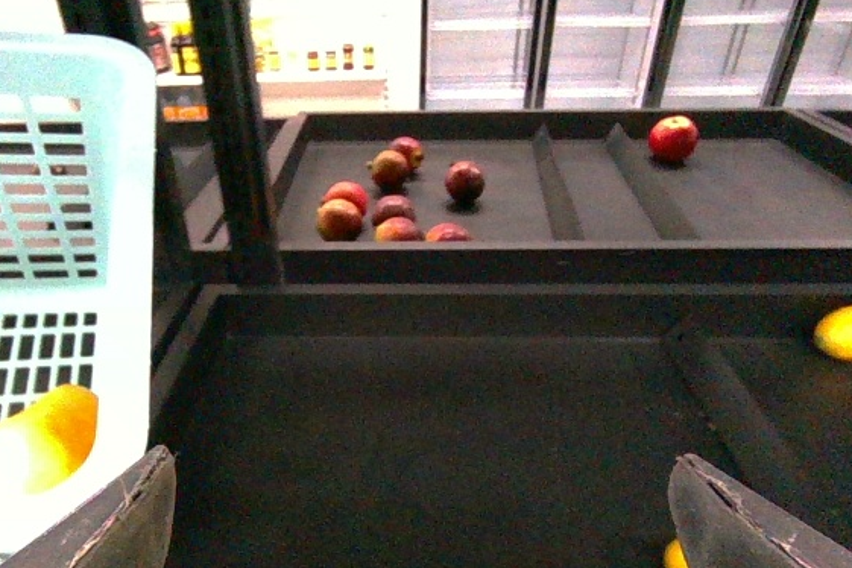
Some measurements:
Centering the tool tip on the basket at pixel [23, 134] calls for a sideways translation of 8 inches left.
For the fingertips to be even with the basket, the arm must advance 11 inches.
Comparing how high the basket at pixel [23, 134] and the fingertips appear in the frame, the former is higher.
